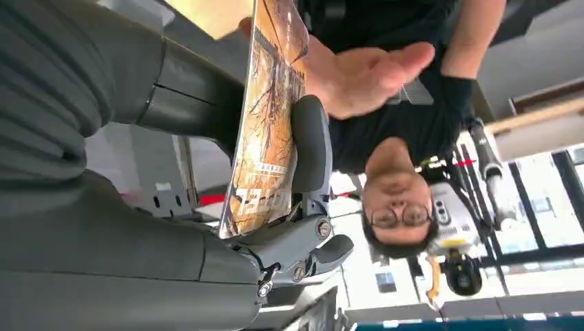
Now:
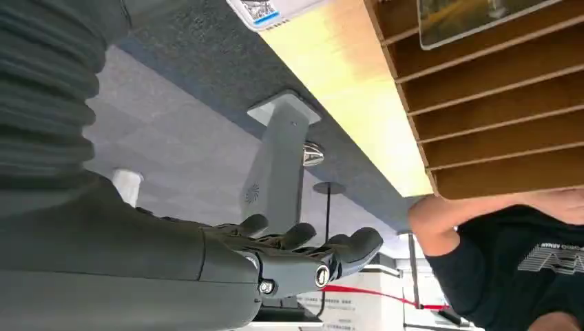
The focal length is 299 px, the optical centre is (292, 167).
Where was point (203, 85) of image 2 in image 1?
out of view
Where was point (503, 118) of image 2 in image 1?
out of view
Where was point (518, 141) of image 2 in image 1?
out of view
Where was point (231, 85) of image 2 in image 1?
out of view
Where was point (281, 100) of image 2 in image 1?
out of view
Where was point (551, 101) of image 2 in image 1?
out of view
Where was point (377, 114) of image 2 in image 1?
out of view
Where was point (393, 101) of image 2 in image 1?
out of view
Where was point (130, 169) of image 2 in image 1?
out of view
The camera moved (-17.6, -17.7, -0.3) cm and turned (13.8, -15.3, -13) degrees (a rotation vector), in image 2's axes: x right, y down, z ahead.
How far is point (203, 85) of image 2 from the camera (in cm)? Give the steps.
Match in image 1: out of view, so can't triangulate
Estimated depth: about 161.9 cm
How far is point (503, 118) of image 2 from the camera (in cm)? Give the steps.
Match in image 1: out of view, so can't triangulate
Estimated depth: about 18.2 cm
